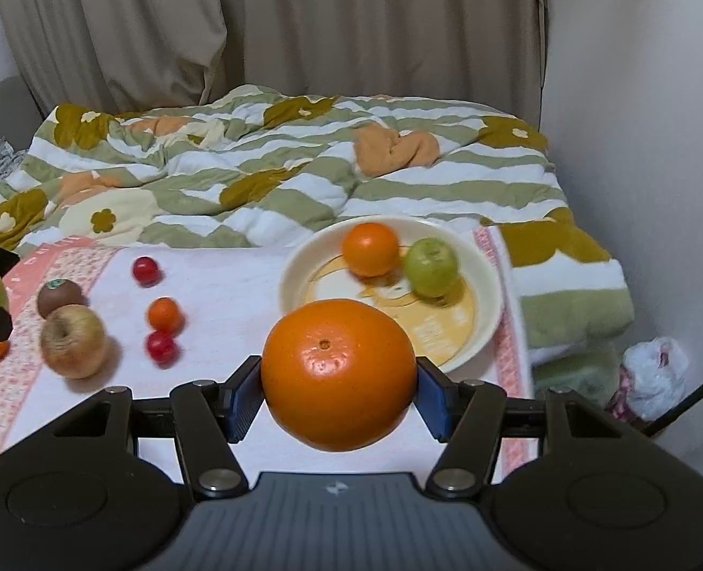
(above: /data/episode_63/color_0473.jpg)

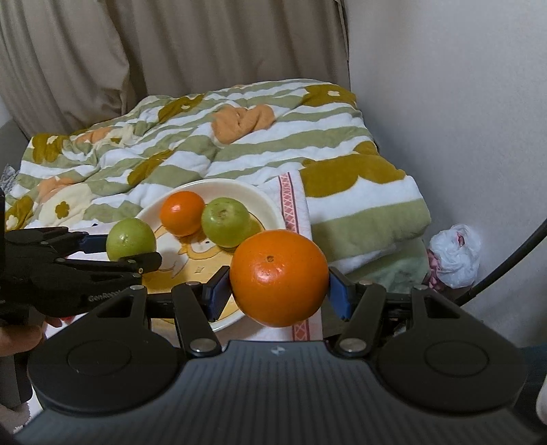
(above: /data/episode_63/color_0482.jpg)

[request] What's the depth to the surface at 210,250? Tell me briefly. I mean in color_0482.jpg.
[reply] The depth is 27.8 centimeters.
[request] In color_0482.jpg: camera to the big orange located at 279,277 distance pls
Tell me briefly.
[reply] It's 11.2 centimeters away.
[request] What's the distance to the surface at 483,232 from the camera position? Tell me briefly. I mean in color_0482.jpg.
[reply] 44.9 centimeters, roughly.
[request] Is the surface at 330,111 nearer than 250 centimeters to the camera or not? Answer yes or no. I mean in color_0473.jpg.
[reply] yes
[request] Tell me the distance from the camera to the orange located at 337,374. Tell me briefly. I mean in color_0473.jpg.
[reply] It's about 11.4 centimeters away.
